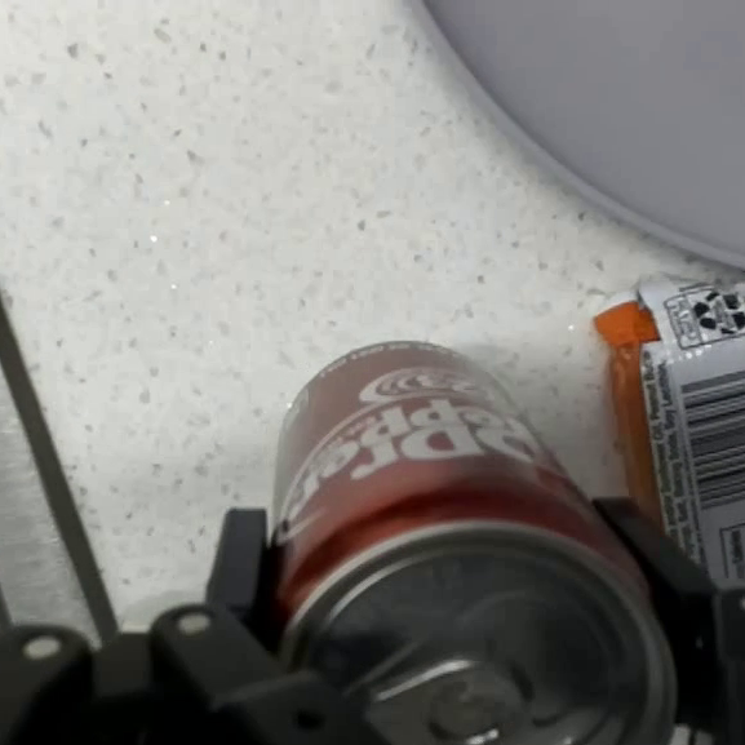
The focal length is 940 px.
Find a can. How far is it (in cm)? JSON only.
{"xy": [461, 591], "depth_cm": 13.2}
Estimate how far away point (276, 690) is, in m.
0.098
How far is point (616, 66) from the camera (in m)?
0.210
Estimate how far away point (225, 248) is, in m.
0.237
